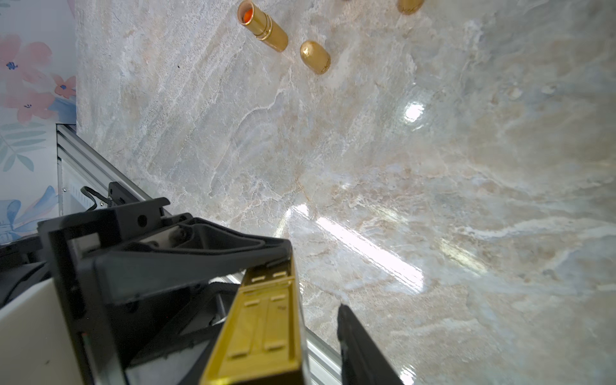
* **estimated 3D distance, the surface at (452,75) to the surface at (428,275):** 16.2 cm
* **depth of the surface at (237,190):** 28.2 cm
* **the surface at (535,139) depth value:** 15.5 cm
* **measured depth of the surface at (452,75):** 16.8 cm
